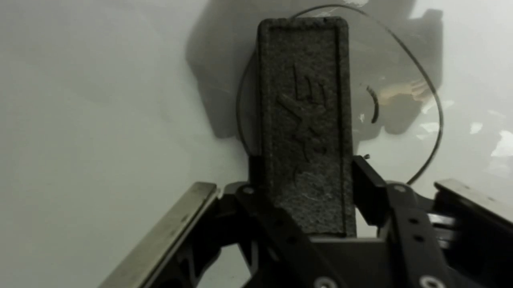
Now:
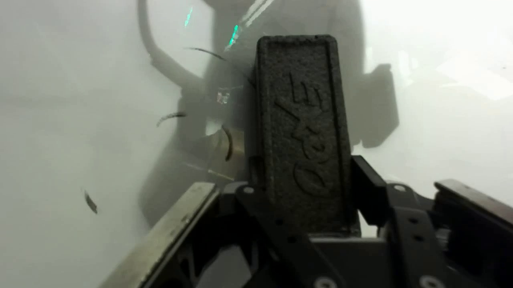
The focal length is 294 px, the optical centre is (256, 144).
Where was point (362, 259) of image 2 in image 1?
on the gripper
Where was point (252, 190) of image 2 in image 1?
on the gripper
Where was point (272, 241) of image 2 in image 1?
on the gripper
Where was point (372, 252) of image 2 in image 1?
on the gripper
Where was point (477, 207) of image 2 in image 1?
on the gripper
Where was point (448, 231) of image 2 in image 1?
on the gripper
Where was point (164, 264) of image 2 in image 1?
on the gripper
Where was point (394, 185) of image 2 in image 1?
on the gripper
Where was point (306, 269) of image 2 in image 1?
on the gripper
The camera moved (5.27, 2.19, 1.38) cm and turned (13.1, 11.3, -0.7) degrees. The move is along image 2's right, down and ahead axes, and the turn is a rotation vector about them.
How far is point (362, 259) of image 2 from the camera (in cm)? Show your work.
Match in image 1: it moves with the camera, so can't triangulate
Depth by eye ~ 8.9 cm
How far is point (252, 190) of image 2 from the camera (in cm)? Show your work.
Match in image 1: it moves with the camera, so can't triangulate
Depth by eye ~ 12.3 cm
